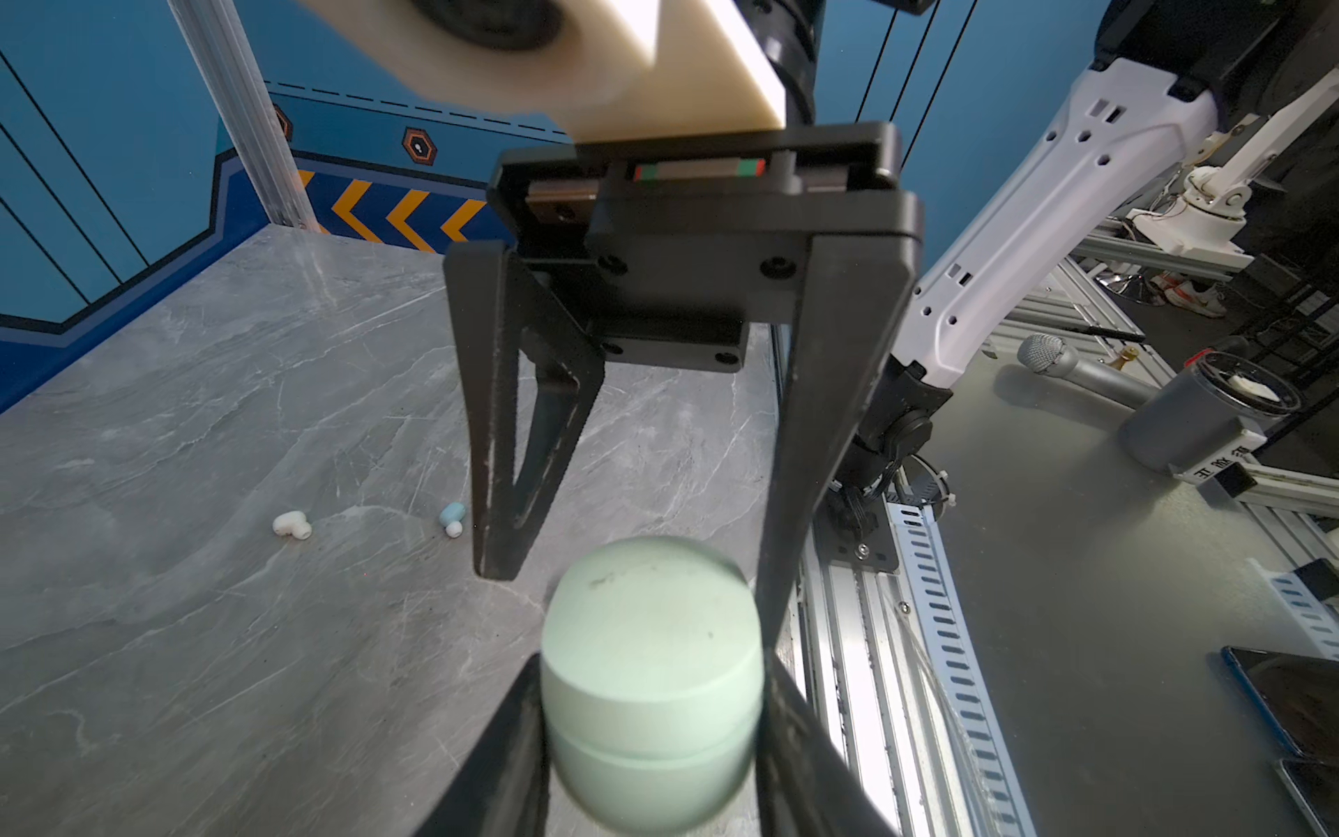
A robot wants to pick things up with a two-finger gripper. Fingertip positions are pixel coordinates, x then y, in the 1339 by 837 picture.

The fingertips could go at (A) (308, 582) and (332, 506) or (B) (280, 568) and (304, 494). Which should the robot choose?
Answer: B

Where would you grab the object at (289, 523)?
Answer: [[285, 550], [306, 507]]

